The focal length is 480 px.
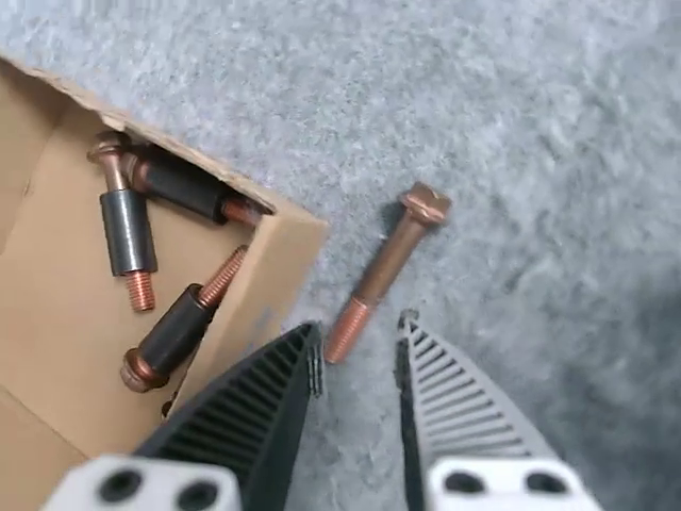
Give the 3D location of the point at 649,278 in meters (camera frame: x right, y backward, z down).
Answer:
(0.098, -0.152, 0.007)

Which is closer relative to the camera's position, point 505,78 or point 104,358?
point 505,78

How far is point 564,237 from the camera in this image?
0.526 ft

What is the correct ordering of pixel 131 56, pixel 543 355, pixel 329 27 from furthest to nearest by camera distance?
pixel 131 56
pixel 329 27
pixel 543 355

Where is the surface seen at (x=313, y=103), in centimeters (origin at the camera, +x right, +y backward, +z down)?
(-1.1, -18.9, -5.9)

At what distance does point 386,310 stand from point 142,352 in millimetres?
99

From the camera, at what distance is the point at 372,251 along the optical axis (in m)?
0.18

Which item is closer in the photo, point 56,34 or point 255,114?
point 255,114

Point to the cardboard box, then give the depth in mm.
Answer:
(279, 250), 150 mm

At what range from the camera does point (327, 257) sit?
18.7 centimetres

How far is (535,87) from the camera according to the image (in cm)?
16.4

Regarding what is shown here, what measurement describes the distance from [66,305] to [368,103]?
16.5 cm

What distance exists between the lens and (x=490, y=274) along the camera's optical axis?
16.8 centimetres

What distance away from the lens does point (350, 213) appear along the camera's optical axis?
0.604 feet

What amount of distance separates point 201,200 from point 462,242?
0.329 feet

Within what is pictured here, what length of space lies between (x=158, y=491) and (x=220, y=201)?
0.13 metres

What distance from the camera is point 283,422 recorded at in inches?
3.74

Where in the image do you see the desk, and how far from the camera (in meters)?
(532, 160), 0.164 meters

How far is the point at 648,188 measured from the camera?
15.2 cm
